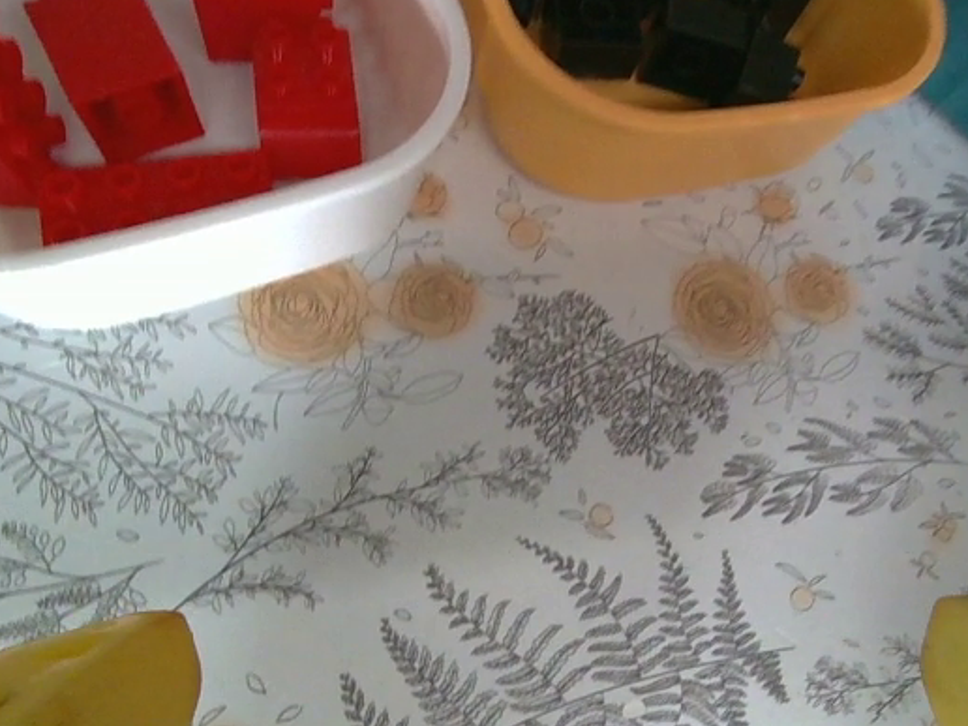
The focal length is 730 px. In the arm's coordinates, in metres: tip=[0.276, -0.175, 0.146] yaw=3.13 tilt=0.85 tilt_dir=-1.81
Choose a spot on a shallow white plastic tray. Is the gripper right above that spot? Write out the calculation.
Shallow white plastic tray: pixel (177, 261)
Where the gripper would land: (448, 651)
Offset right in the image ~ -0.075 m
Offset up in the image ~ 0.091 m
Image right, in the arm's axes = (cos(yaw), sin(yaw)) = (cos(3.13), sin(3.13)) = (-1.000, 0.012)
Image up, in the arm's axes = (-sin(yaw), cos(yaw)) = (-0.012, -1.000)
Move = offset right * image right + offset up * image up = -0.075 * (-1.000, 0.012) + 0.091 * (-0.012, -1.000) = (0.074, -0.092) m
Goal = tip + move = (0.276, -0.175) + (0.074, -0.092) = (0.350, -0.267) m
Distance to move = sqrt(0.074**2 + (-0.092)**2) = 0.118 m
Lined up (within 0.02 m)? 0.118 >= 0.02, so no
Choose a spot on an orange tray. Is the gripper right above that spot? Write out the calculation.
Orange tray: pixel (595, 139)
Where the gripper would land: (448, 651)
Offset right in the image ~ 0.034 m
Offset up in the image ~ 0.143 m
Image right, in the arm's axes = (cos(yaw), sin(yaw)) = (cos(3.13), sin(3.13)) = (-1.000, 0.012)
Image up, in the arm's axes = (-sin(yaw), cos(yaw)) = (-0.012, -1.000)
Move = offset right * image right + offset up * image up = 0.034 * (-1.000, 0.012) + 0.143 * (-0.012, -1.000) = (-0.036, -0.143) m
Goal = tip + move = (0.276, -0.175) + (-0.036, -0.143) = (0.240, -0.318) m
Distance to move = sqrt((-0.036)**2 + (-0.143)**2) = 0.147 m
Lined up (within 0.02 m)? 0.147 >= 0.02, so no
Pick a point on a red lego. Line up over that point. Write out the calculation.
Red lego: pixel (115, 64)
Where the gripper would land: (448, 651)
Offset right in the image ~ -0.105 m
Offset up in the image ~ 0.159 m
Image right, in the arm's axes = (cos(yaw), sin(yaw)) = (cos(3.13), sin(3.13)) = (-1.000, 0.012)
Image up, in the arm's axes = (-sin(yaw), cos(yaw)) = (-0.012, -1.000)
Move = offset right * image right + offset up * image up = -0.105 * (-1.000, 0.012) + 0.159 * (-0.012, -1.000) = (0.103, -0.160) m
Goal = tip + move = (0.276, -0.175) + (0.103, -0.160) = (0.379, -0.335) m
Distance to move = sqrt(0.103**2 + (-0.160)**2) = 0.190 m
Lined up to begin with (within 0.02 m)? 0.190 >= 0.02, so no
